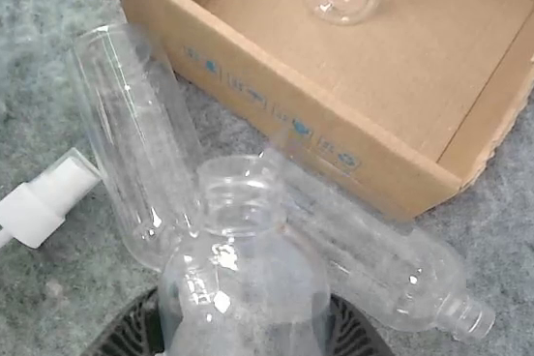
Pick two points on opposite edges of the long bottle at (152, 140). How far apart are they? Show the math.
Physical size ≈ 4.6 cm
Edge pixels: (97, 159), (194, 126)
Apparent size = √((194 − 97)² + (159 − 126)²) = 102 px
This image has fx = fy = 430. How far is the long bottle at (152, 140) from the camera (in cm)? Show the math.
Distance from the camera = focal length × physical size / apparent size = 430 × 4.6 / 102 = 19.4 cm
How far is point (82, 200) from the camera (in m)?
0.196
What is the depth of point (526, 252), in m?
0.205
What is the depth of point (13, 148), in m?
0.200
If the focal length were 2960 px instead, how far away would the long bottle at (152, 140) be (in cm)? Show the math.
Distance from the camera = focal length × physical size / apparent size = 2960 × 4.6 / 102 = 133.5 cm
